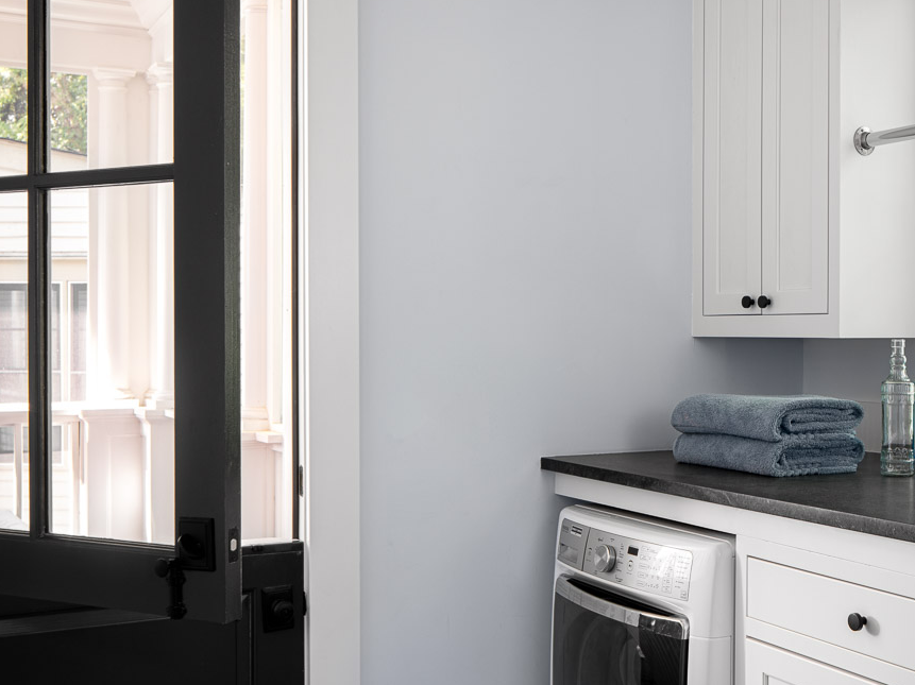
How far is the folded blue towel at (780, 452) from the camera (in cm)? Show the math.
Opposite edges: (673, 454), (863, 454)
Real size ≈ 39.9 cm
Size in pixels = 863 - 673 = 190 px
Focal length ≈ 1230 px
Depth = focal length × real size / size in pixels = 1230 × 39.9 / 190 = 258.3 cm
